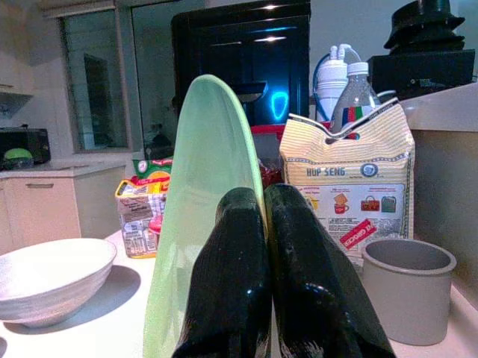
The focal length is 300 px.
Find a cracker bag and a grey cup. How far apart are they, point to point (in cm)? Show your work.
Cracker bag: pixel (348, 186), depth ≈ 35.3 cm
Grey cup: pixel (408, 288), depth ≈ 28.0 cm
Difference in the image plane ≈ 9.8 cm
Depth difference = 35.3 - 28.0 = 7.3 cm
Straight-line distance = √(difference in the image plane² + depth difference²) = √(9.8² + 7.3²) = 12.2 cm
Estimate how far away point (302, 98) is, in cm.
61.2
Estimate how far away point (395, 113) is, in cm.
35.4
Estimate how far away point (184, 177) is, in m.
0.227
